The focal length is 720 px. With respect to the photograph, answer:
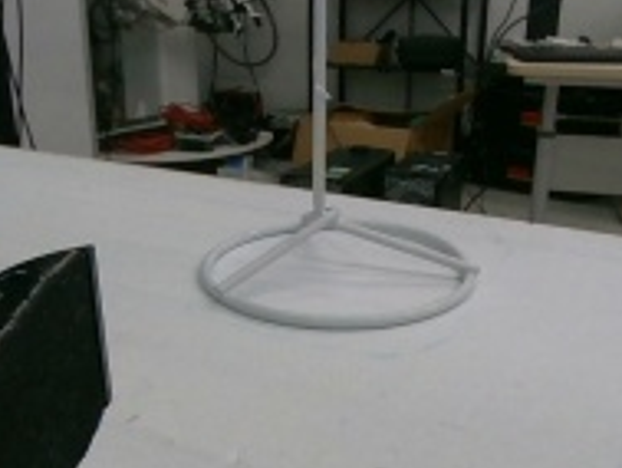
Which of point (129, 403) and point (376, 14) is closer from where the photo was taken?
point (129, 403)

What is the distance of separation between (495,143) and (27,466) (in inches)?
112.05

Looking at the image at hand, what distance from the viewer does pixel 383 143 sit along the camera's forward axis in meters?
2.713

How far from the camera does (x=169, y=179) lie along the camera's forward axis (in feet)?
1.776

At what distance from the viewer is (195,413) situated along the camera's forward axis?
237 mm

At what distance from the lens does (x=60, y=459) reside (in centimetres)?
8.4

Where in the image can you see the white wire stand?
(337, 265)

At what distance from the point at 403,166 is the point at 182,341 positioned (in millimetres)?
1589

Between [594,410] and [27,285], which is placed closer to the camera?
[27,285]

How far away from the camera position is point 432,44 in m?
2.977

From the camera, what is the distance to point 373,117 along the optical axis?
2.992 meters

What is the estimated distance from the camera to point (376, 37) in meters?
3.406

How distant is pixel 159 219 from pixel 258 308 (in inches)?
6.19

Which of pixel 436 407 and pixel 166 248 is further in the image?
pixel 166 248

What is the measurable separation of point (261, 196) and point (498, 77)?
2414 millimetres

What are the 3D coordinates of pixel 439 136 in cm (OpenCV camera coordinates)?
(50.2, -37.8, 280.4)

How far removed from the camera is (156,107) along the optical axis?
2814mm

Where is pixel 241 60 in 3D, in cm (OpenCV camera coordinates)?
(-32.6, -81.5, 341.2)
